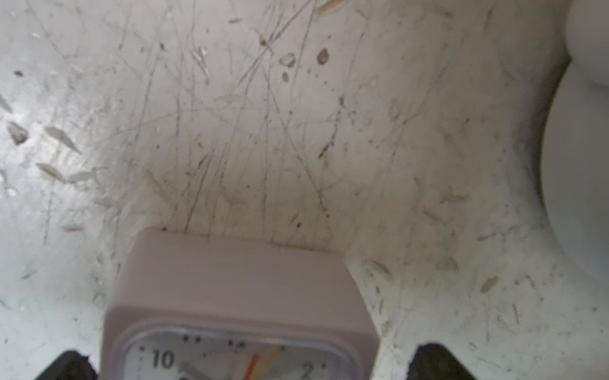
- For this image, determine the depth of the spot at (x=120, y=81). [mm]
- 88 mm
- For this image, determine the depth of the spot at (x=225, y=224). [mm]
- 107 mm
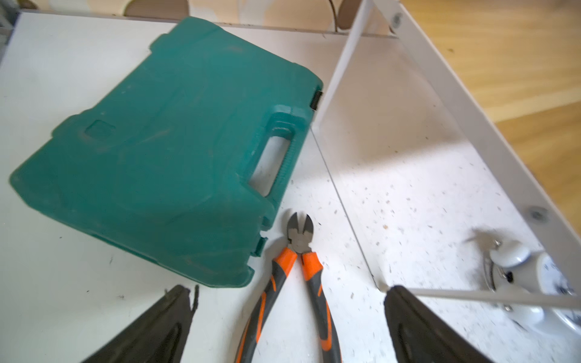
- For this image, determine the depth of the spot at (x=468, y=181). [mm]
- 303 mm
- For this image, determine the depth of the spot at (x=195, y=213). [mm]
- 157 mm
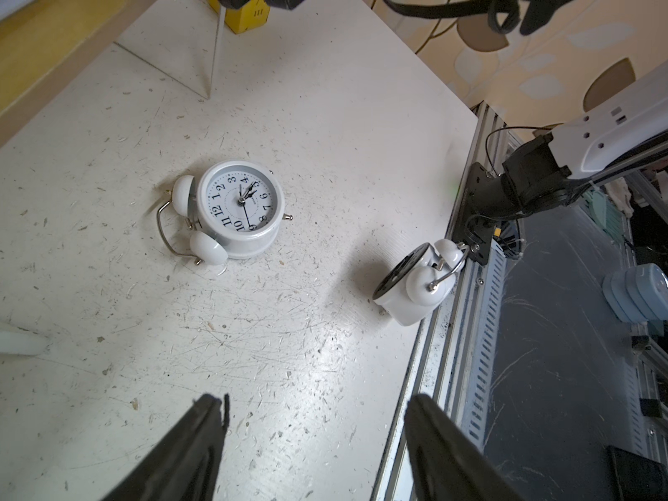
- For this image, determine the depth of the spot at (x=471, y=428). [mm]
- 352 mm
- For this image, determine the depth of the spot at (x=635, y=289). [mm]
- 592 mm
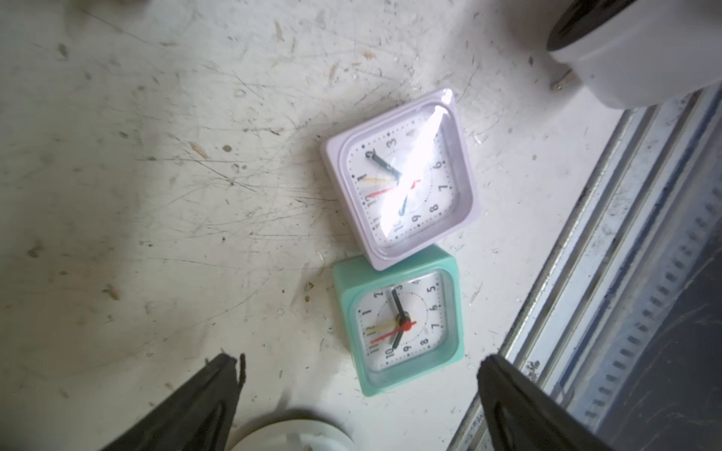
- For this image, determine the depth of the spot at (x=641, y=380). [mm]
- 210 mm
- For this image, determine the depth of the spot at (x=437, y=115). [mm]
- 115 mm
